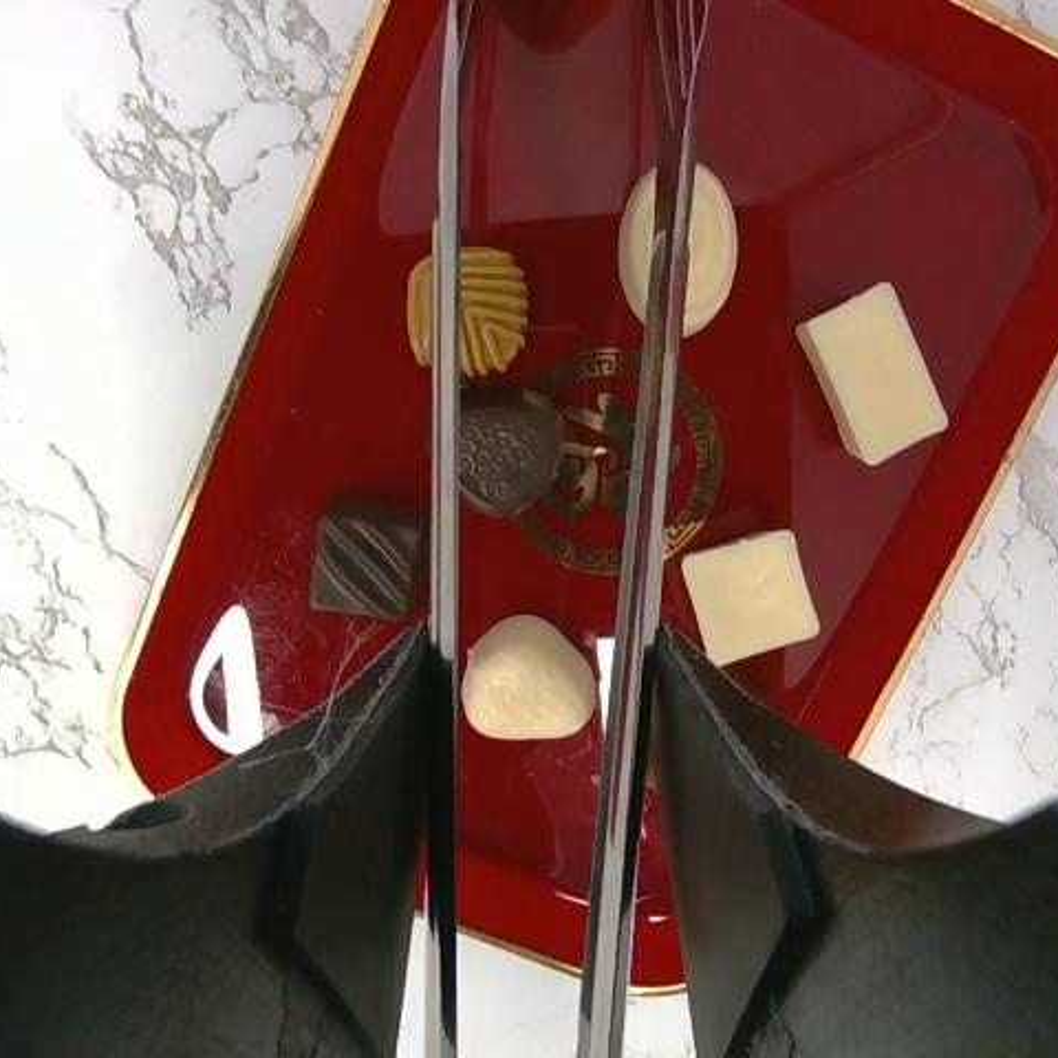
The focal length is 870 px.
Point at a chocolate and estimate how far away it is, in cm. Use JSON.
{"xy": [371, 552], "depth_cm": 19.8}
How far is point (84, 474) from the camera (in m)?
0.209
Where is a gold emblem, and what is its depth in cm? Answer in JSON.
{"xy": [571, 527], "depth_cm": 21.3}
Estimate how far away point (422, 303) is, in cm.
20.0
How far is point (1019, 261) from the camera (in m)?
0.205
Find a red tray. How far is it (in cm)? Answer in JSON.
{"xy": [924, 148], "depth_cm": 20.1}
